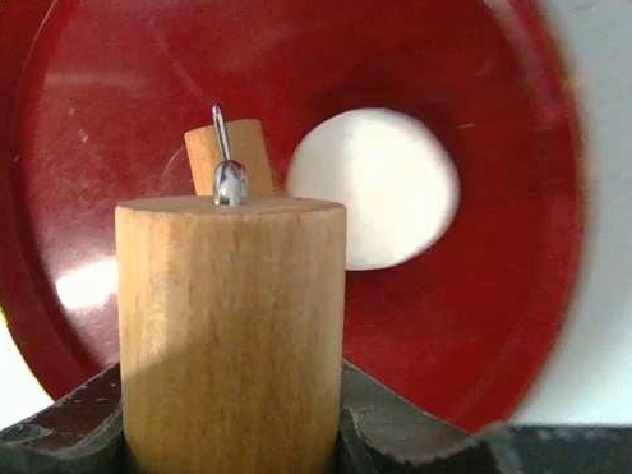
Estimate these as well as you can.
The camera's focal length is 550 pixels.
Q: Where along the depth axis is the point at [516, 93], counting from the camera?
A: 21.6 cm
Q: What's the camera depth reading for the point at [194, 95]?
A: 25.7 cm
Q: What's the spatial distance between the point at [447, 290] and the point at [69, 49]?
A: 22.2 cm
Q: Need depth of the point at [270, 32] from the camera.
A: 24.2 cm
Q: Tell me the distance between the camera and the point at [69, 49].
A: 27.5 cm
